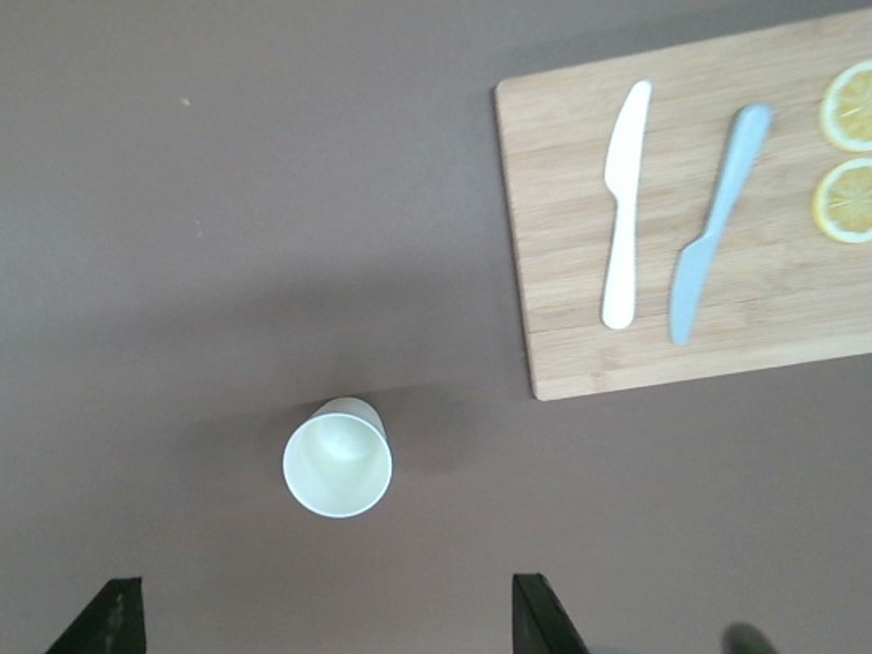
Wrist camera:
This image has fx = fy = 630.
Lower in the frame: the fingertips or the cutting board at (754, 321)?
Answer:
In the frame, the fingertips appear lower than the cutting board at (754, 321).
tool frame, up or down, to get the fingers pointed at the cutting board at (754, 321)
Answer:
To aim directly at the cutting board at (754, 321), the end effector must shift, in its own frame, up.
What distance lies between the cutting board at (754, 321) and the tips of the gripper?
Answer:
Measured from the fingertips, the cutting board at (754, 321) is 43.6 cm away.
